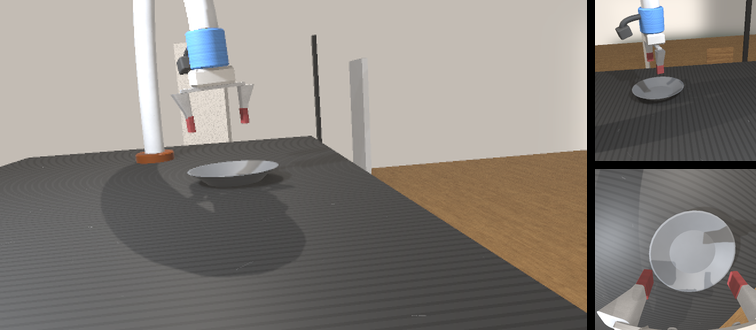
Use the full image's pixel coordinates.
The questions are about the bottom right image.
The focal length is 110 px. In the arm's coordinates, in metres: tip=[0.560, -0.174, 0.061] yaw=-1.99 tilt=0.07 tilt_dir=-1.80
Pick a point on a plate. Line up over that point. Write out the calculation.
Plate: pixel (692, 251)
Where the gripper would land: (684, 249)
Gap right in the picture ≈ 0.015 m
Gap up in the picture ≈ -0.003 m
Picture right, in the arm's axes = (cos(yaw), sin(yaw)) = (cos(-1.99), sin(-1.99)) = (-0.407, -0.913)
Picture up, in the arm's axes = (-sin(yaw), cos(yaw)) = (0.913, -0.407)
Move = gap right × picture right + gap up × picture up = 0.015 × (-0.407, -0.913) + (-0.003) × (0.913, -0.407) = (-0.009, -0.012) m
New position = tip + move = (0.560, -0.174) + (-0.009, -0.012) = (0.551, -0.186) m
Distance to move = √((-0.009)² + (-0.012)²) = 0.015 m
Lined up already (within 0.02 m)? 0.015 < 0.02, so yes
